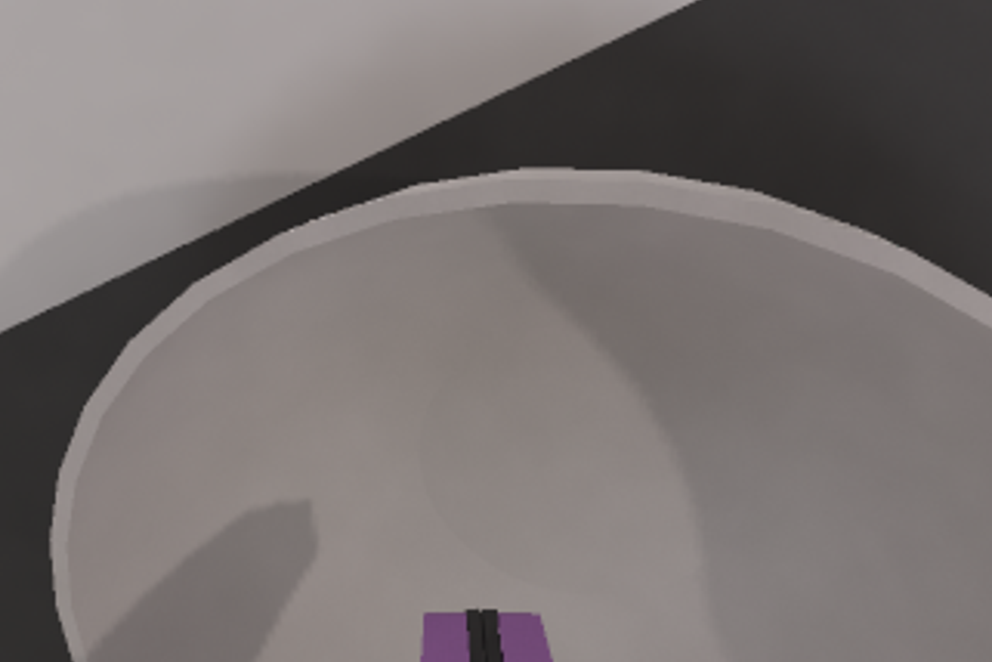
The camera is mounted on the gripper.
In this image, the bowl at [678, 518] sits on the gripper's right.
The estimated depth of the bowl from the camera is 19.5 centimeters.
